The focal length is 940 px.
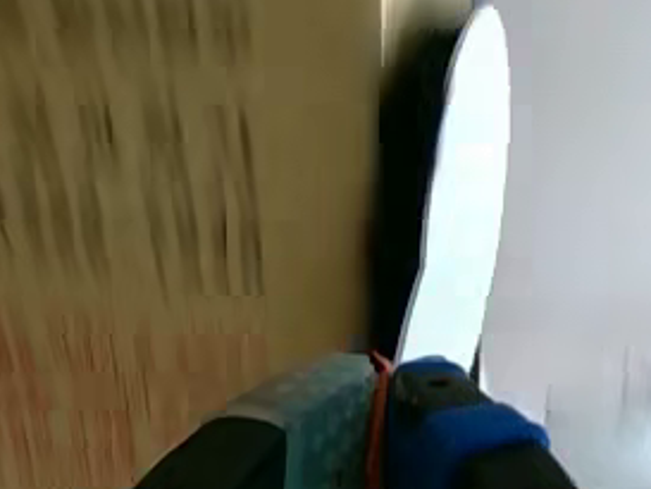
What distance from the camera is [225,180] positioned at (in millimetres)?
138

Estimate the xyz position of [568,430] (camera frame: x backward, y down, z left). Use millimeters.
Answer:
(-2460, 506, -663)

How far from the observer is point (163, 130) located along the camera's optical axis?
0.14m

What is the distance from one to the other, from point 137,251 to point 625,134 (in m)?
1.65

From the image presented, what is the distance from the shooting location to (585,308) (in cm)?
231.1

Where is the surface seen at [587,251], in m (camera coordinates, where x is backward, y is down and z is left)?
(-2.075, 0.014, -0.594)

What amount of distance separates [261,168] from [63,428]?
0.202 ft

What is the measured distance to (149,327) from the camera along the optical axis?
152mm

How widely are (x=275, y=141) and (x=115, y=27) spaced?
2.5 cm

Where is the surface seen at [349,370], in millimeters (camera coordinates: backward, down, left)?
(-115, 16, -3)

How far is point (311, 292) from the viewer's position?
0.14m

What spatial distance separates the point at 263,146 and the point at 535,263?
2.10 meters

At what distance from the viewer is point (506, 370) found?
99.96 inches

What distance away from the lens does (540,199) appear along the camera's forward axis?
1.93 meters

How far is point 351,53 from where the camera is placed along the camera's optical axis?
0.13 m

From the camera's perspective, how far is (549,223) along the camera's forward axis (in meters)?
2.01
